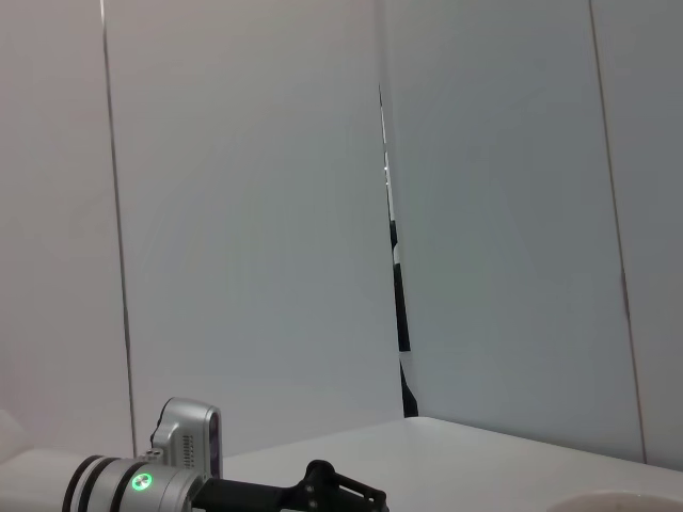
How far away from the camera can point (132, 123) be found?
0.855 metres

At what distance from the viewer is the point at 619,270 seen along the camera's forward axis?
725 mm

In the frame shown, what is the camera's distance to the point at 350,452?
859mm

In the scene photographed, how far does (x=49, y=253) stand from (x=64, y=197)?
0.071 meters

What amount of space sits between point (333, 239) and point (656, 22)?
0.524 metres

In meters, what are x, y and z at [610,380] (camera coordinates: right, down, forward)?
(0.300, 0.141, 0.745)

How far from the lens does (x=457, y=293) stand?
963 mm

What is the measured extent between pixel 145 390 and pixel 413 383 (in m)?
0.442

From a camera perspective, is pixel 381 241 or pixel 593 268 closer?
pixel 593 268

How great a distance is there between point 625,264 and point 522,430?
28.0cm

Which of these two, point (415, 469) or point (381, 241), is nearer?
point (415, 469)

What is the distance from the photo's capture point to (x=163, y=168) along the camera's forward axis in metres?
0.872

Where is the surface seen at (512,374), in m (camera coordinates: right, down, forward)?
(0.222, 0.159, 0.879)

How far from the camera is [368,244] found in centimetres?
104.1

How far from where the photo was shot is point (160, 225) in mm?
864

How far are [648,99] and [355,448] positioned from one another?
0.560 metres

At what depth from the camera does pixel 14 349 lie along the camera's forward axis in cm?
76.2

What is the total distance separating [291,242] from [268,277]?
0.066 m

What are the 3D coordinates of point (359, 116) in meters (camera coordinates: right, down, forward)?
(0.017, -0.229, 1.049)

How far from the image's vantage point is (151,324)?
0.847 m
